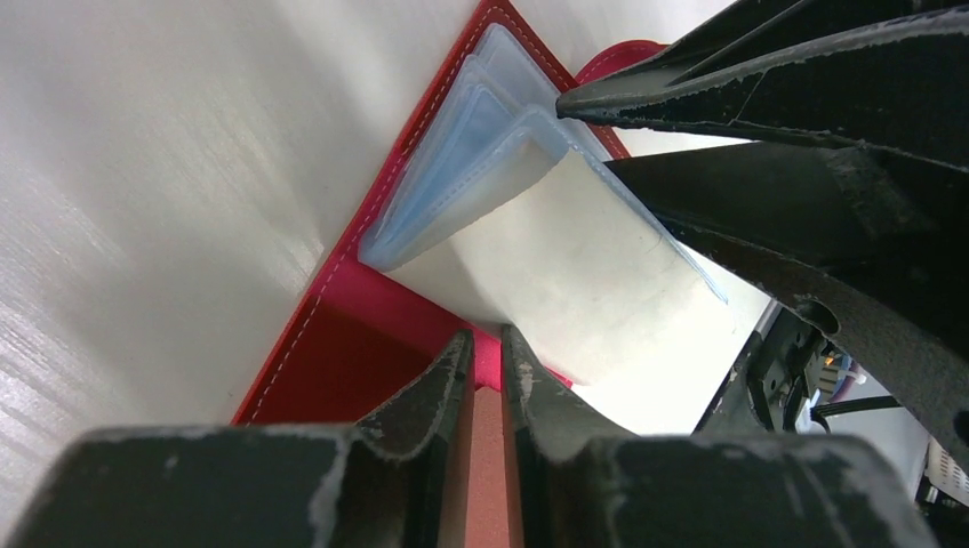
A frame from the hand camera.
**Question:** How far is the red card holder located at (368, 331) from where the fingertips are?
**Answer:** 36 millimetres

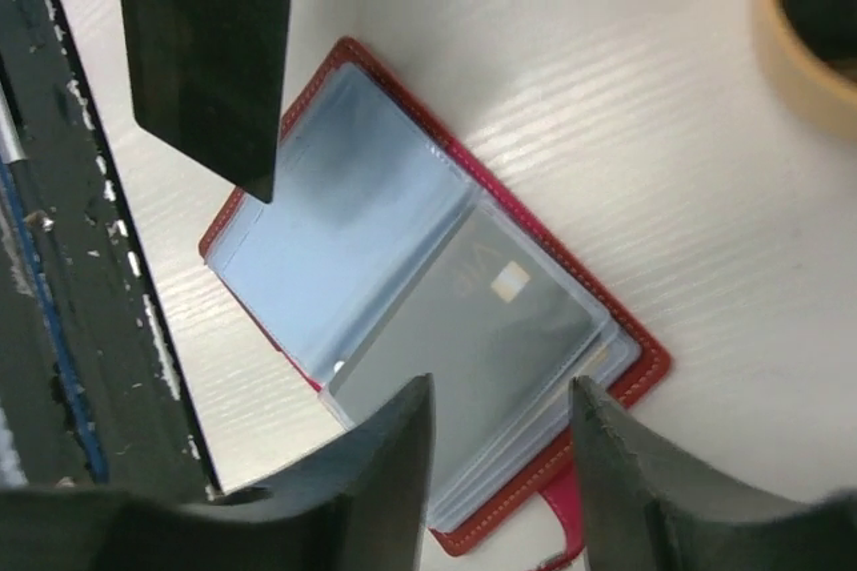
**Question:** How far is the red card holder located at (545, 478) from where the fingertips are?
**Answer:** 52 millimetres

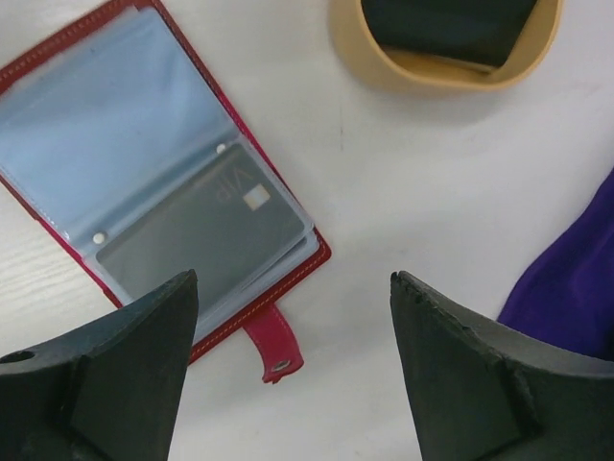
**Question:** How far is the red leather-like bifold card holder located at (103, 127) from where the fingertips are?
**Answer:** 110 millimetres

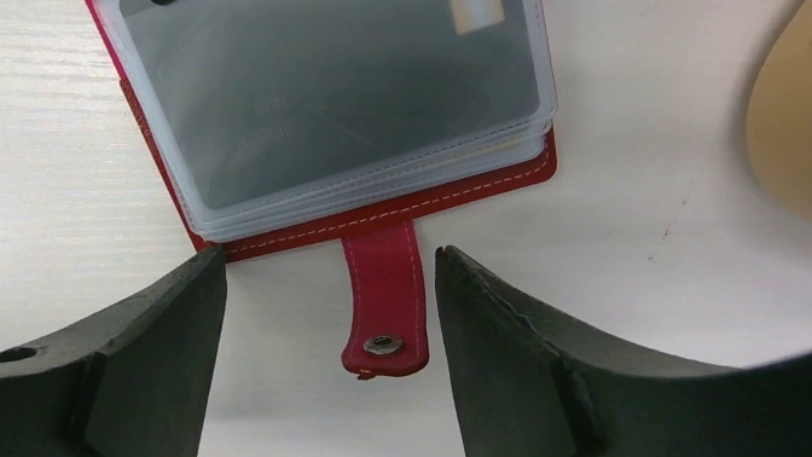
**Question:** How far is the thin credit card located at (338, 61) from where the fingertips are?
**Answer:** 57 millimetres

